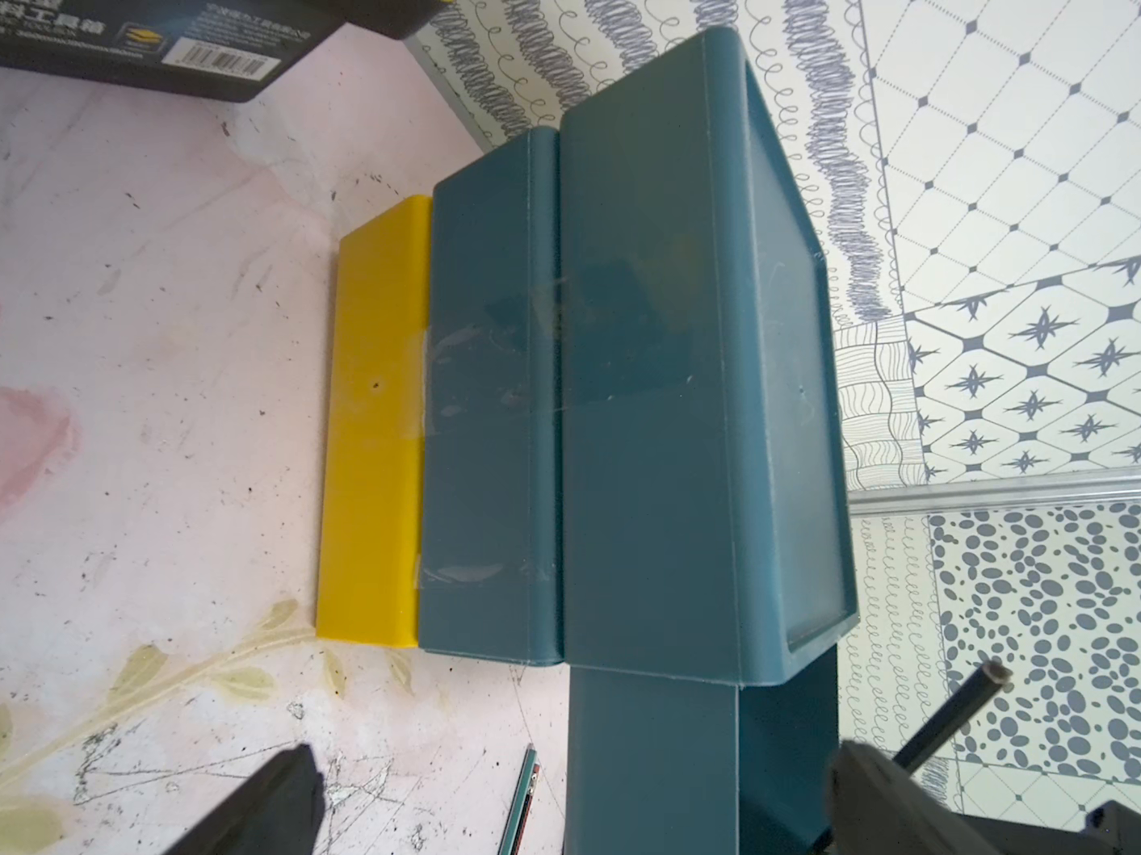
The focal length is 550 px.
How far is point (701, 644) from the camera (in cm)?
16.0
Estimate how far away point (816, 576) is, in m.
0.237
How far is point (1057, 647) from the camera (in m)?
0.693
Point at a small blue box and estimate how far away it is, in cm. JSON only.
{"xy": [492, 358], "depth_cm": 22.2}
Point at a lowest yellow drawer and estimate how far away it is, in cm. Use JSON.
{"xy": [368, 583], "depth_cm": 24.6}
